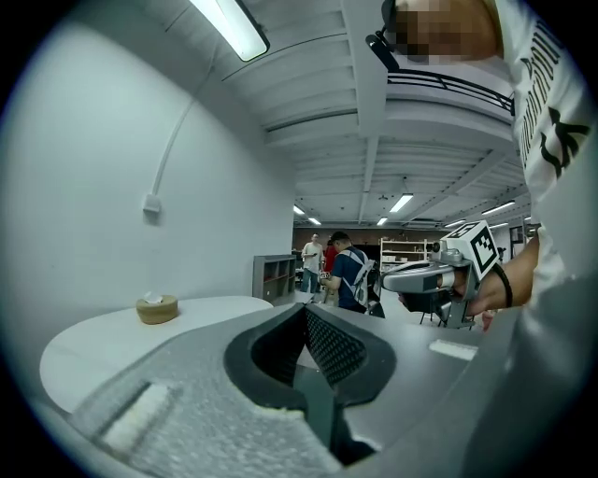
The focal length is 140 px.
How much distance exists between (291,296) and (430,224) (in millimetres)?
6114

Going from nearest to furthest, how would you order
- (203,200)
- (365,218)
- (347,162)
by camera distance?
(203,200) → (347,162) → (365,218)

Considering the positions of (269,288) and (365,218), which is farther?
(365,218)

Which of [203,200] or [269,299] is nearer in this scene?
[203,200]

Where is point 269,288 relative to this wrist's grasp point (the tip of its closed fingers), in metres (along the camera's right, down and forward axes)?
(-0.424, 0.648, 1.678)

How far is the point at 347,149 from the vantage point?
6.061 ft

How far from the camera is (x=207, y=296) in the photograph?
0.946 meters

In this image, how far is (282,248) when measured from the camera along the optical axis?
213.2 cm

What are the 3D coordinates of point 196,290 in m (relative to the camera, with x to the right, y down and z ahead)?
(-0.763, 0.400, 0.860)

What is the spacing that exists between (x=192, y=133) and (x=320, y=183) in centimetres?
268.6

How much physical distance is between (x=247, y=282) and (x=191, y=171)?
1.138 m

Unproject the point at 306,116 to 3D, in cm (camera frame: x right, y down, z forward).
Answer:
(6.8, -135.9, 130.8)

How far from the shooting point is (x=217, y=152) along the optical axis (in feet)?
3.163

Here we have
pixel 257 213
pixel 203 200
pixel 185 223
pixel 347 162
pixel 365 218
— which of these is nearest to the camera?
pixel 185 223

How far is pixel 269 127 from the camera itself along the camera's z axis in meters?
1.496

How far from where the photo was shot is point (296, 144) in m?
1.844

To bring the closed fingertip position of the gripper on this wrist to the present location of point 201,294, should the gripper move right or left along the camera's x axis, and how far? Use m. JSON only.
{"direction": "left", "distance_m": 0.759}

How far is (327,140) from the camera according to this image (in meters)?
1.704

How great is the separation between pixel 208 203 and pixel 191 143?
463 millimetres

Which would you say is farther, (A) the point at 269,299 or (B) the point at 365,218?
(B) the point at 365,218

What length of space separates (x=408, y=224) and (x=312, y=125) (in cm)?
542.5

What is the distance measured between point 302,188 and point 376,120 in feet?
8.125

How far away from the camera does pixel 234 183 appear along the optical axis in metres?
1.193

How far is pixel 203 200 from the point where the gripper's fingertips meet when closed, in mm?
1127

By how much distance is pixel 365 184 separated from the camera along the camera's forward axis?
2.492 m

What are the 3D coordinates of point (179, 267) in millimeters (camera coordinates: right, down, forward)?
(-799, 206, 754)

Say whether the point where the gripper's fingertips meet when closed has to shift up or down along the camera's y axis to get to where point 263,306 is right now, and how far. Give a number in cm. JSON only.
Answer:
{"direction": "down", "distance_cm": 42.6}
